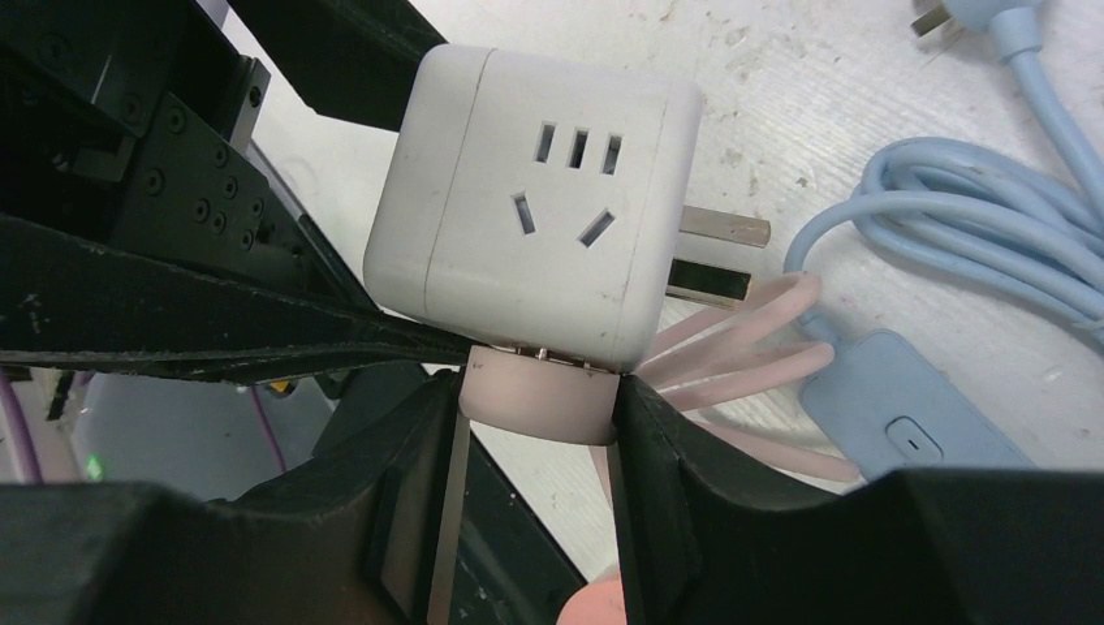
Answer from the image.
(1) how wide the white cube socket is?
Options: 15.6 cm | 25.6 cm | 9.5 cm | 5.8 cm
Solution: 5.8 cm
